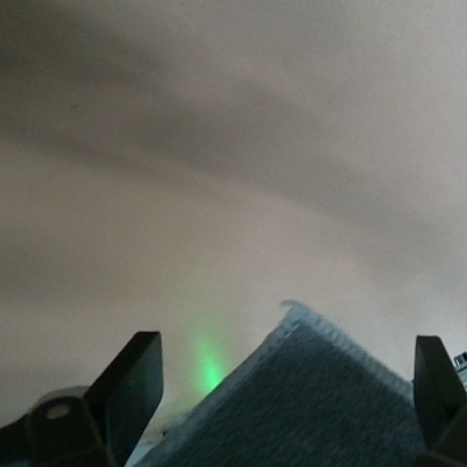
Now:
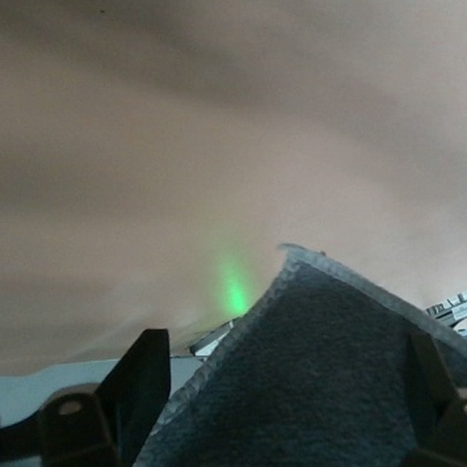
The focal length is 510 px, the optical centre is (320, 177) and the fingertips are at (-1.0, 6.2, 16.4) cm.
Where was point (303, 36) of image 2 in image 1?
[279, 117]
